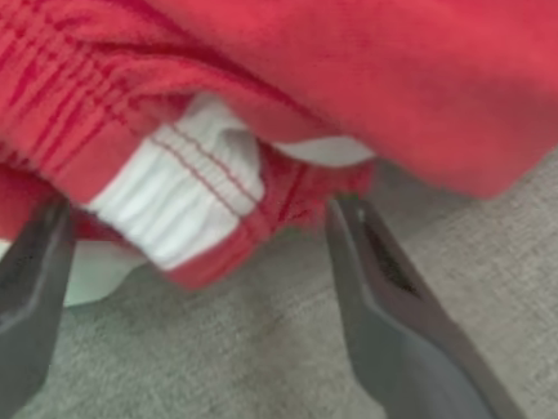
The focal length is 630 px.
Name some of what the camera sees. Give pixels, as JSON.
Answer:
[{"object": "white-ribbed band", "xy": [182, 196]}]

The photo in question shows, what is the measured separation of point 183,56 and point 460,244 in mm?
84

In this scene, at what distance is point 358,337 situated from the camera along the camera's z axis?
0.285 ft

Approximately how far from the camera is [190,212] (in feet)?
0.29

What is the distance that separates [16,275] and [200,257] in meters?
0.03

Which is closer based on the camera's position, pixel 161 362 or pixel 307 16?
pixel 307 16

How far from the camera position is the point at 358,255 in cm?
9.0

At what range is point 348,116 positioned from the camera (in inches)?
3.45

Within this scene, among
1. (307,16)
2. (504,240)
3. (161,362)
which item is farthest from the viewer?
(504,240)

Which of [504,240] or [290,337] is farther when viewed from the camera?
[504,240]

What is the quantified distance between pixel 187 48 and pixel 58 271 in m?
0.04

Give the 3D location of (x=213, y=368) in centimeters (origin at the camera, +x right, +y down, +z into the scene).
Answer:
(-1.1, 2.7, 11.0)

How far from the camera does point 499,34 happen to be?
0.324 ft

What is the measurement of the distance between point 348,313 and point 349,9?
41 millimetres

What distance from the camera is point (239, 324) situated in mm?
116

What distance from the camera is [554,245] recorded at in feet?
0.50

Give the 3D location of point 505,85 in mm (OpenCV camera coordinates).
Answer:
(34, -19, 99)

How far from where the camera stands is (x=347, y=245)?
93 mm
